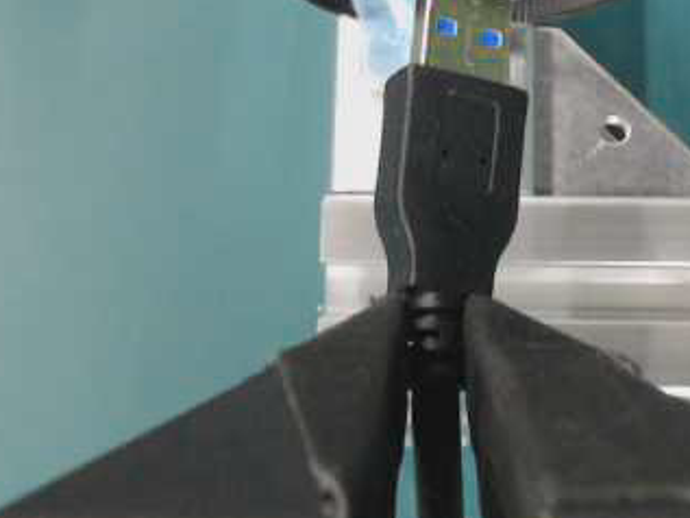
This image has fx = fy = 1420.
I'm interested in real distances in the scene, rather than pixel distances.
**The point at column 482, row 255 is how far from the point at column 543, row 55?**
Approximately 5.6 centimetres.

**Give an estimate of the distance between the corner bracket at column 608, row 142 and the point at column 608, row 183.**
Approximately 0.7 centimetres.

**Distance of the point at column 53, row 410 relative to the point at column 79, row 412?**
Approximately 0.4 centimetres.

**What's the depth of the corner bracket at column 608, row 142 in this frame?**
Approximately 20.4 centimetres.

**Work out how far the point at column 53, row 410 is from the camera's viewpoint.**
Approximately 22.3 centimetres.

**Checking: how far is the point at column 79, row 412 from my camera right now?**
Approximately 22.3 centimetres.

**I'd like to know the distance between the point at column 662, row 473 and the point at column 375, row 79.**
Approximately 12.3 centimetres.

